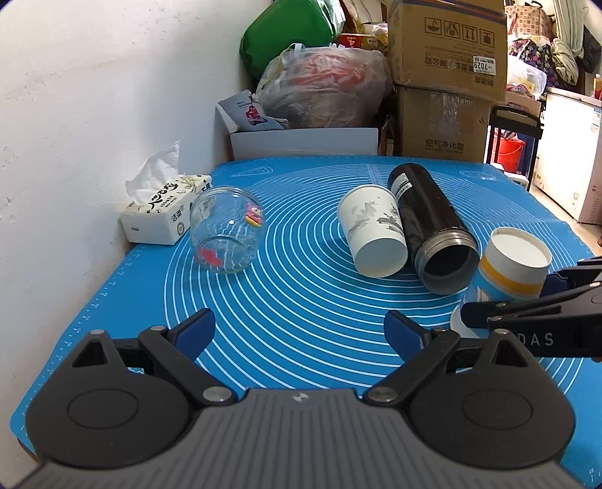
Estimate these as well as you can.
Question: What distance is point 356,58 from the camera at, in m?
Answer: Its depth is about 0.600m.

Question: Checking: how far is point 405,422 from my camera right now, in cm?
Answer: Close to 4.9cm.

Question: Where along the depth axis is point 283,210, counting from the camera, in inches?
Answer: Roughly 15.6in from the viewpoint.

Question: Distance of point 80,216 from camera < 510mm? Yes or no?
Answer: Yes.

